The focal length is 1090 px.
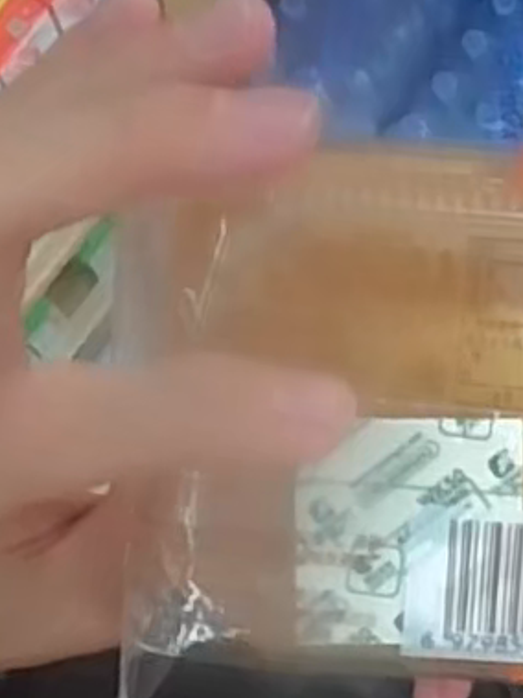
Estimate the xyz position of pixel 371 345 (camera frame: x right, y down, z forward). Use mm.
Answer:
(17, 0, 163)

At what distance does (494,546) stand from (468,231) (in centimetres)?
4.9

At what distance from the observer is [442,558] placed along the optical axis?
6.54 inches

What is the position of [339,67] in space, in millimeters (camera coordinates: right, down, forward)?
(94, -330, 1295)

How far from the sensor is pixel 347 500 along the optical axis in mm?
168

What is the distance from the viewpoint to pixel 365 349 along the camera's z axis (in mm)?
164

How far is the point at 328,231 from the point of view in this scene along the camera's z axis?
0.528 ft

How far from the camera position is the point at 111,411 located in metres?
0.15

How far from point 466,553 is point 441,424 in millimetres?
20

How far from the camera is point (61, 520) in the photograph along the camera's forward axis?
20.6 centimetres

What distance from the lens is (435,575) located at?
0.546 feet

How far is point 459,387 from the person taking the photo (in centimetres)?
16.3

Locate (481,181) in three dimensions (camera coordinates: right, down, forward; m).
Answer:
(0.033, -0.025, 0.162)

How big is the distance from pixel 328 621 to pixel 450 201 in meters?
0.07

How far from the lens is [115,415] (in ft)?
0.51
